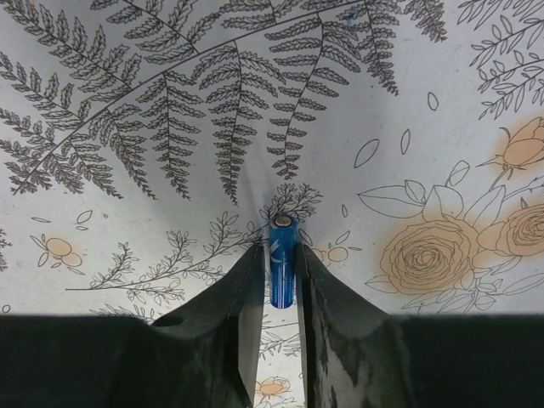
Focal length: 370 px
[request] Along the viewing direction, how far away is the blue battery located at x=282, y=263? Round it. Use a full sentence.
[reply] The camera sees the blue battery located at x=282, y=263 at a depth of 6 in.
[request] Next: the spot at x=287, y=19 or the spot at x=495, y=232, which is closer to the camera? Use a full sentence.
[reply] Between the spot at x=495, y=232 and the spot at x=287, y=19, the nearer to the camera turns out to be the spot at x=287, y=19.
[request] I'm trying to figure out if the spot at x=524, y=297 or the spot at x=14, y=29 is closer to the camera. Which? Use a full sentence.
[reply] In the depth comparison of the spot at x=524, y=297 and the spot at x=14, y=29, the closer one is the spot at x=14, y=29.
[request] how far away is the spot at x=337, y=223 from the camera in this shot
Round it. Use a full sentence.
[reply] In camera coordinates, the spot at x=337, y=223 has a depth of 6 in.
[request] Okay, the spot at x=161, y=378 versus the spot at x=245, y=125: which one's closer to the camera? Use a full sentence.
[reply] The nearer to the camera, of the spot at x=161, y=378 and the spot at x=245, y=125, is the spot at x=161, y=378.
